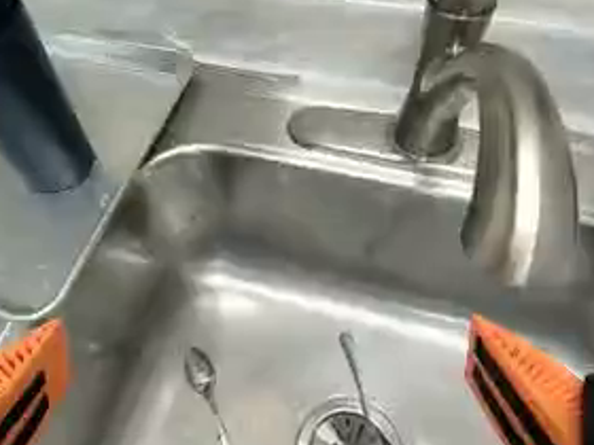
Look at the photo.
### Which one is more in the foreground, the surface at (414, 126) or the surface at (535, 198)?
The surface at (535, 198)

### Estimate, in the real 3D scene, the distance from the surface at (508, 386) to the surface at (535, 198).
Roughly 10.7cm

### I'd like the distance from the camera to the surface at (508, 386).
Roughly 15.5cm

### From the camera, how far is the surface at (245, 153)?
Roughly 50.2cm

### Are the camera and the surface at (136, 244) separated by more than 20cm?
Yep

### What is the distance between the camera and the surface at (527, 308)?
Roughly 56.1cm

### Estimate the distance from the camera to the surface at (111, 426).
Roughly 52.8cm

